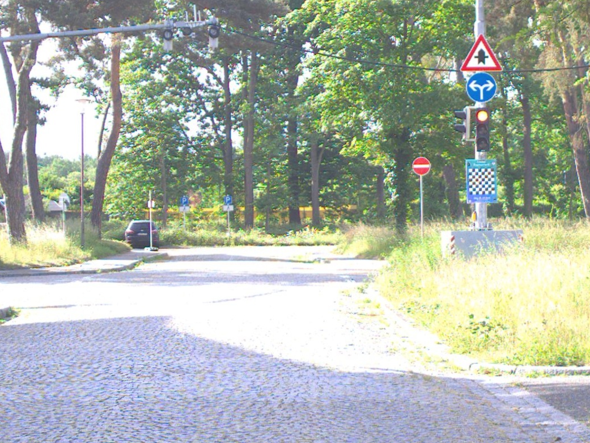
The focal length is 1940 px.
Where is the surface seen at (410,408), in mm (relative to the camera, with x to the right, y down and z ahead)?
(903, 1460, 15236)

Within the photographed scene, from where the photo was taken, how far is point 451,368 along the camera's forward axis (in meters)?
19.9

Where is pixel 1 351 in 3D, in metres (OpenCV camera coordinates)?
(-3.36, 1.48, 22.24)

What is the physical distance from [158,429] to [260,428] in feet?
2.35

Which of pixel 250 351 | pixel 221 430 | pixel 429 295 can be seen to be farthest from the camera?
pixel 429 295

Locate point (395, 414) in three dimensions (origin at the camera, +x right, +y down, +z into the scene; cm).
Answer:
(76, 144, 1459)

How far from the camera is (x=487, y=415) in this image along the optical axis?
1476cm

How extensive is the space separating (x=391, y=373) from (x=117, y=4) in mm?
45397

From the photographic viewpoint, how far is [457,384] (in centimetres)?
1770

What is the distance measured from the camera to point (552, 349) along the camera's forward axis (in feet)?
63.5

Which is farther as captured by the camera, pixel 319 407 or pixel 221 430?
pixel 319 407

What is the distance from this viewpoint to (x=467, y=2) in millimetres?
68748

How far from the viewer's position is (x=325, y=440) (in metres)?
12.9

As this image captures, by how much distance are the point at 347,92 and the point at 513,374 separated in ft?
164

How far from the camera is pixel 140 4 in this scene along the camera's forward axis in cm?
5990

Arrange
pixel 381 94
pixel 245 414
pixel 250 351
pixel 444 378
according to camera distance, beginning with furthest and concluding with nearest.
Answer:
pixel 381 94
pixel 250 351
pixel 444 378
pixel 245 414

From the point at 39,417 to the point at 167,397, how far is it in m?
1.56

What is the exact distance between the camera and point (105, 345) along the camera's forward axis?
22.4 m

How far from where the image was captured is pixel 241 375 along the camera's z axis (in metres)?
17.8

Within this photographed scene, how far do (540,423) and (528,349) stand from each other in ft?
18.6

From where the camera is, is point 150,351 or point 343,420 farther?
point 150,351

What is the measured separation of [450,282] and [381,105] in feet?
120

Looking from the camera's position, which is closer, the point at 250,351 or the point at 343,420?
the point at 343,420
